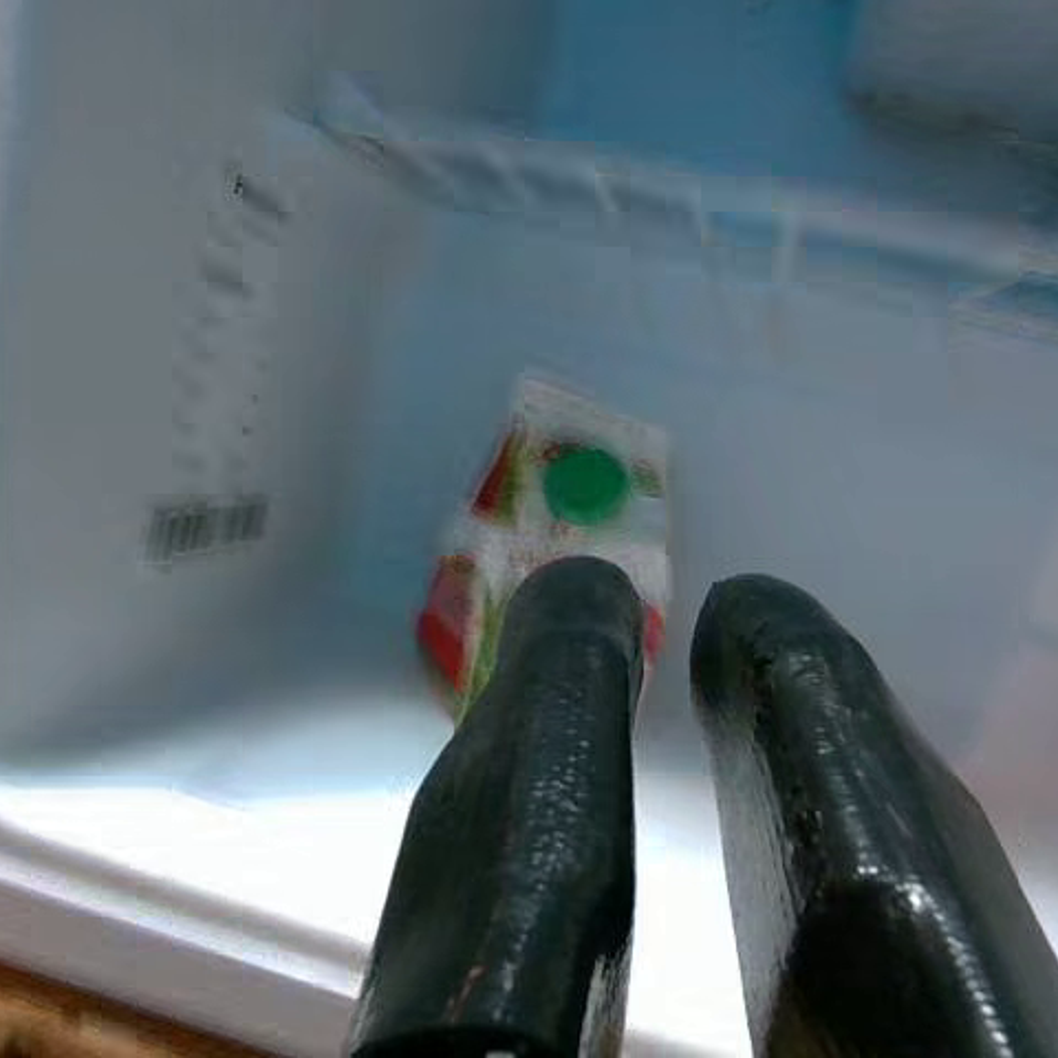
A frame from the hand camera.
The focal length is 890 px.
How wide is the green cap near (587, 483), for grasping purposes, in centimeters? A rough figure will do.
3 cm
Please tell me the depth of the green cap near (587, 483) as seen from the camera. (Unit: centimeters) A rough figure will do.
32 cm
